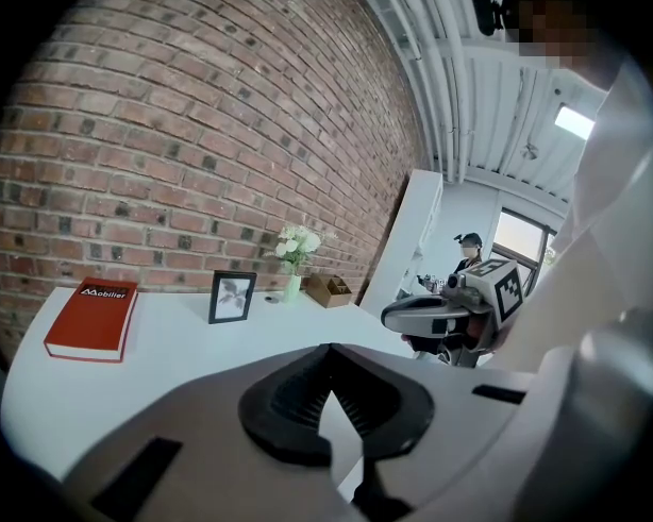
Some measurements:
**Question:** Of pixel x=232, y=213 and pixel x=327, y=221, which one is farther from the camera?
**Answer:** Pixel x=327, y=221.

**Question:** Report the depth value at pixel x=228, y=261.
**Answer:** 50.3 centimeters.

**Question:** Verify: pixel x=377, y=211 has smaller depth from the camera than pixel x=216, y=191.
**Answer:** No.

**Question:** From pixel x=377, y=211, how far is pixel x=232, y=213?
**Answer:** 99.5 centimeters.

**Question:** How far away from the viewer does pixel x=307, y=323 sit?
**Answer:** 56.3 centimeters.

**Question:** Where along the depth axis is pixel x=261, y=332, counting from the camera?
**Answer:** 42.6 centimeters.

